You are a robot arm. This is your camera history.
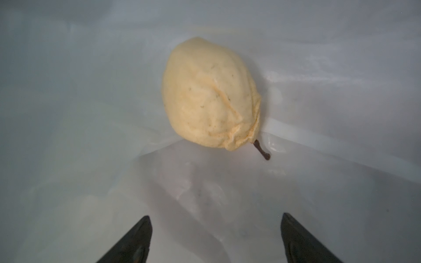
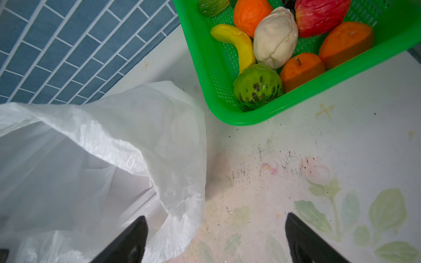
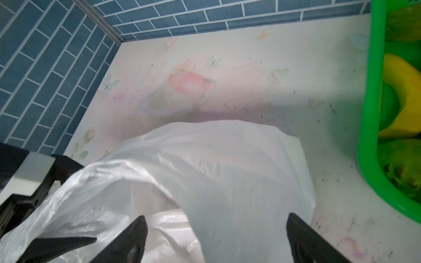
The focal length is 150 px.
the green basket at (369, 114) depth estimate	18.6 centimetres
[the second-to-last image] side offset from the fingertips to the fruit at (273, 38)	right: 9.4 centimetres
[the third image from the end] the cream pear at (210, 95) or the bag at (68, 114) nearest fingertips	the cream pear
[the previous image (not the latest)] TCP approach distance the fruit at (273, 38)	20.1 centimetres
